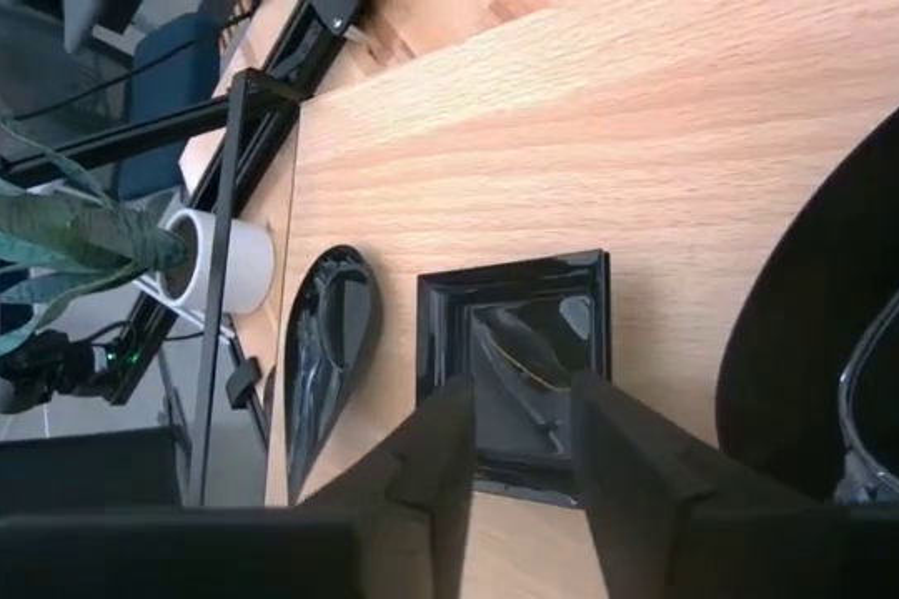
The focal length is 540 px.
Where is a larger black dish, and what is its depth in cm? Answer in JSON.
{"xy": [894, 316], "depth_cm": 10.0}
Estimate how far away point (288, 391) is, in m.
0.209
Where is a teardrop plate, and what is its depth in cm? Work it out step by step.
Position in the image: (325, 356)
Edge pixels: (290, 490), (353, 249)
Size in pixels = √((353 − 290)² + (490 − 249)²) = 249 px
Real size ≈ 9.2 cm
Distance from the camera = focal length × real size / size in pixels = 540 × 9.2 / 249 = 20.0 cm
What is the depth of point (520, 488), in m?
0.144
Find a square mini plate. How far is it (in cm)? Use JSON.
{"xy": [520, 370], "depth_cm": 14.8}
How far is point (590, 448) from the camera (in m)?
0.090
